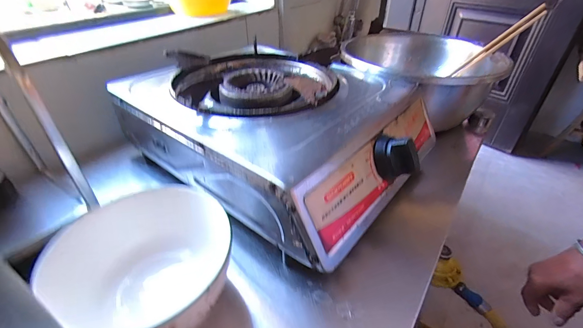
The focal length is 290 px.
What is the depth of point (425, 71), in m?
0.481
